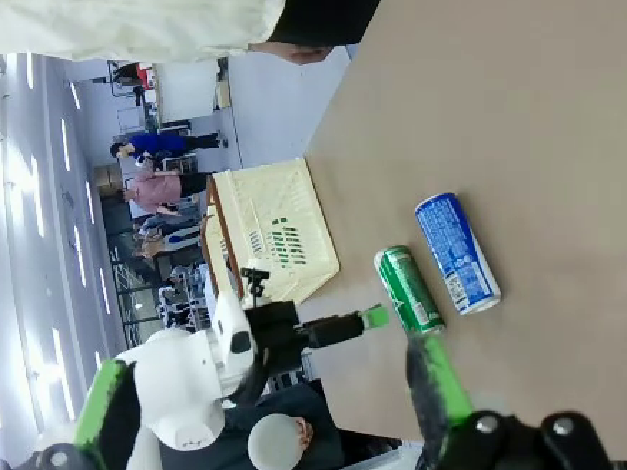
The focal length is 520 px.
> I need to know: is the spot at [381, 287] nearer the camera than the spot at [255, 82] is? Yes or no?
Yes.
> How much distance separates the camera from the blue-and-white can at [458, 251]? Measure in cm. Just the number.
54.9
> From where this photo was taken, how far away is the green can at [410, 288]? Measure in cm. Just the number.
69.3
> what depth is the cream Shopping basket at [278, 237] at
Measure in cm. Just the number.
98.9
> Roughly how far is the cream Shopping basket at [278, 237] from the blue-and-white can at [458, 251] in the actual scene? Measure in cm. Just the number.
49.5
> Need the camera-distance difference: the spot at [83, 244] minus the spot at [372, 212]. Measure in cm. Just the number.
389.6
